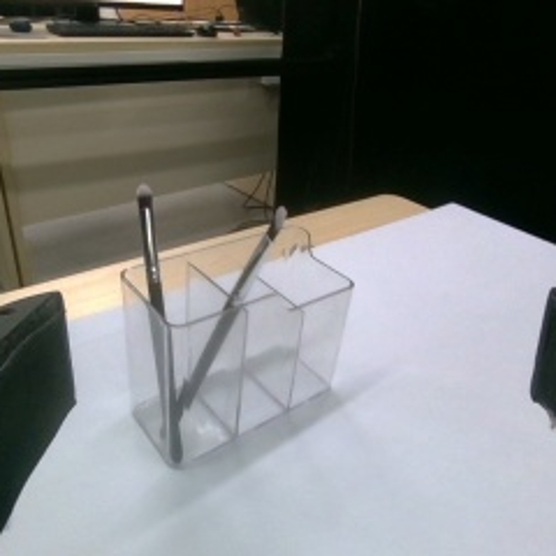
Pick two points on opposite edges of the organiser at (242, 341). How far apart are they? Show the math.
Physical size ≈ 11.0 cm
Opposite edges: (214, 248), (264, 422)
Apparent size = √((264 - 214)² + (422 - 248)²) = 181 px
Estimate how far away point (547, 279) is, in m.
0.51
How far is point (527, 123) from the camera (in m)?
1.10
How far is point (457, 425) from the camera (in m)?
0.33
